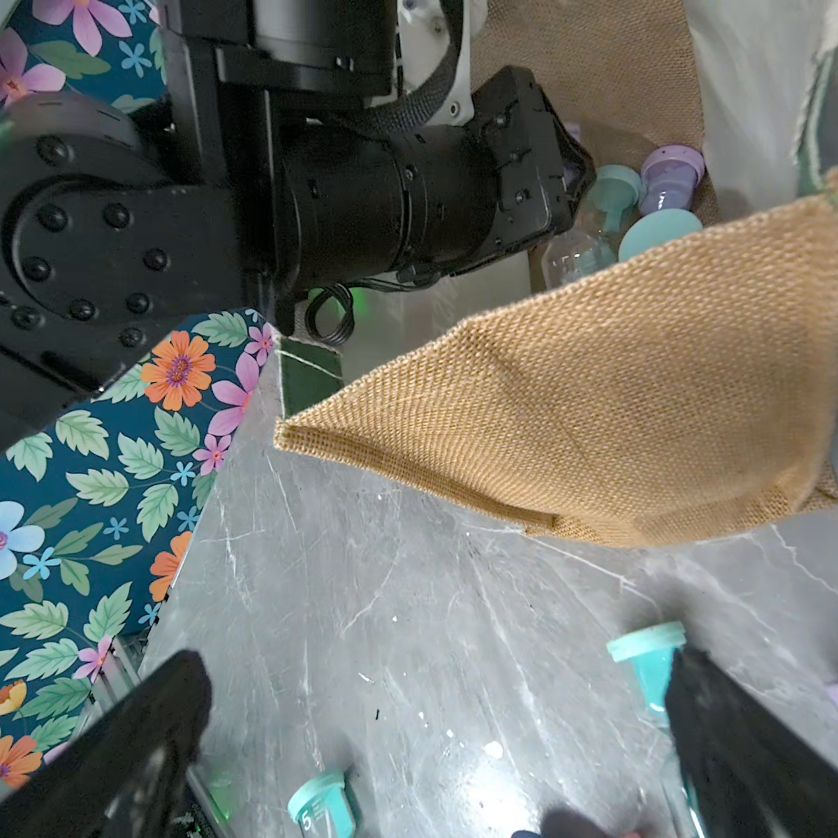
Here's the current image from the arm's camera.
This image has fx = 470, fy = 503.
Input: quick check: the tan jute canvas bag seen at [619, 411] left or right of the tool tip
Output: right
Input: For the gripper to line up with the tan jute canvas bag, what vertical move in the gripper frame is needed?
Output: 0.9 centimeters up
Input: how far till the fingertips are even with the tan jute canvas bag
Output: approximately 9.4 centimeters
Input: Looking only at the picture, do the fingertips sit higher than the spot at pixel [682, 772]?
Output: yes
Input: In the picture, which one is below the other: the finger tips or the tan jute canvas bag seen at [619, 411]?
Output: the finger tips
